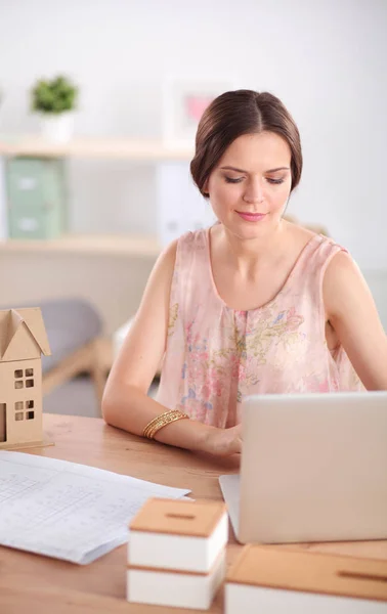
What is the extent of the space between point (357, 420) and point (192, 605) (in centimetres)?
32

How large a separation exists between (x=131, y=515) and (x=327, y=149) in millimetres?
2402

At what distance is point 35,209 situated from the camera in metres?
3.60

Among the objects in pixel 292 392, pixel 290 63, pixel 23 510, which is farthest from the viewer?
pixel 290 63

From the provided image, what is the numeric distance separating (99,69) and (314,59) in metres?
0.85

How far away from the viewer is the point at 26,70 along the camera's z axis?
366cm

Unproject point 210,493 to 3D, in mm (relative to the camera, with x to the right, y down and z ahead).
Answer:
(27, 299, 1434)

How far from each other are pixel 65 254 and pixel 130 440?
2.26 metres

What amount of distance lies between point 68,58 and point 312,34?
0.98m

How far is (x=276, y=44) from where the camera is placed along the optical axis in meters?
3.40

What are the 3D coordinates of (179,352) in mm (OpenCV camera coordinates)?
(-30, 99, 1953)

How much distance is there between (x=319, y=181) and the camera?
350 centimetres

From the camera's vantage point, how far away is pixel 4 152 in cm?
357

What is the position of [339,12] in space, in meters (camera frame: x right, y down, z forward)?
(0.54, -1.10, 3.33)

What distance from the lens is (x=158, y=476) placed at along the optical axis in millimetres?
1509

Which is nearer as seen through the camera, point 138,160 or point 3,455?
point 3,455

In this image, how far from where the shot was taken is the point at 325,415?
119cm

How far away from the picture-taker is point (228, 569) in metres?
1.11

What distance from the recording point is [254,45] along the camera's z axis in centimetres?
343

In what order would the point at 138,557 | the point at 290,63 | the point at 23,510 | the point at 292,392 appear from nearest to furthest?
the point at 138,557, the point at 23,510, the point at 292,392, the point at 290,63

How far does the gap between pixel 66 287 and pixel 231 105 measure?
2277 mm

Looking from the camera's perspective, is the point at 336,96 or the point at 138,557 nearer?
the point at 138,557

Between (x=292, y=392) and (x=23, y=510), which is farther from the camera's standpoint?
(x=292, y=392)
